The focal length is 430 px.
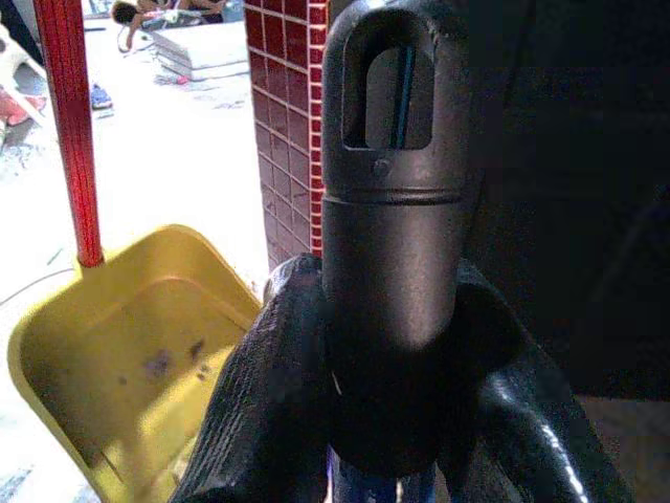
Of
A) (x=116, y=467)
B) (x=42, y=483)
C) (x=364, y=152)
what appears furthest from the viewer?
(x=42, y=483)

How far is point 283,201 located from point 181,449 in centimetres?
34.2

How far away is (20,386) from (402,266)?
0.524 metres

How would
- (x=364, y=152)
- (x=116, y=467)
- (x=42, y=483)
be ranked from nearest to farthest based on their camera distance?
(x=364, y=152) < (x=116, y=467) < (x=42, y=483)

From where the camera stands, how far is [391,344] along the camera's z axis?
65 mm

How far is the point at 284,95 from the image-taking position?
1.600 feet

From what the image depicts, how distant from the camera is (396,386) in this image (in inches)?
2.65

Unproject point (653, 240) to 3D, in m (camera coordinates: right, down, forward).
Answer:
(0.462, -0.012, 0.630)

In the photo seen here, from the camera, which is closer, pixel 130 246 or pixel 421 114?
pixel 421 114

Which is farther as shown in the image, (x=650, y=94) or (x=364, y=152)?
(x=650, y=94)

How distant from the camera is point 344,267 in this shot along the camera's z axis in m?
0.065

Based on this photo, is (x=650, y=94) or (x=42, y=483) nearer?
(x=650, y=94)

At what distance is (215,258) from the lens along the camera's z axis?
56.3 cm

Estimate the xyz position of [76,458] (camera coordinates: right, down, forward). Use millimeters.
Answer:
(-269, 217, 447)

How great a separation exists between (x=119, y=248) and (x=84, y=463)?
0.235 metres

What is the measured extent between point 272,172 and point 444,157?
1.858 ft

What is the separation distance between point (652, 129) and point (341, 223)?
609mm

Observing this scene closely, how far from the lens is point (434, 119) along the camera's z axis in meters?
0.061

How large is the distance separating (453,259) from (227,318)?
563mm

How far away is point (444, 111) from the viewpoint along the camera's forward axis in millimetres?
61

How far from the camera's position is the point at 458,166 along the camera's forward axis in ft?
0.205

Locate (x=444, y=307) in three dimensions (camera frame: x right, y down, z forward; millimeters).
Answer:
(17, 9, 66)

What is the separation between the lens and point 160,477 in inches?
18.88
